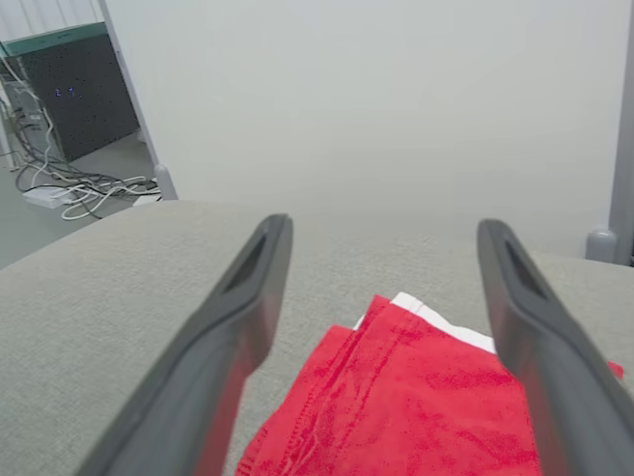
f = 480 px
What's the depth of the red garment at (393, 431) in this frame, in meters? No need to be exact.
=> Around 0.22 m.
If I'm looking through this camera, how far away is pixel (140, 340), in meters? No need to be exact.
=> Around 0.39 m.
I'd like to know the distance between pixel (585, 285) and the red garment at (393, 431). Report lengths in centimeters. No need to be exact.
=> Around 23 cm.
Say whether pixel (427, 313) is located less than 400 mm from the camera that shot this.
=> Yes.
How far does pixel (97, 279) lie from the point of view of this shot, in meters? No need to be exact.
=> Around 0.49 m.
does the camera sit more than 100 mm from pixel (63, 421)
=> Yes.
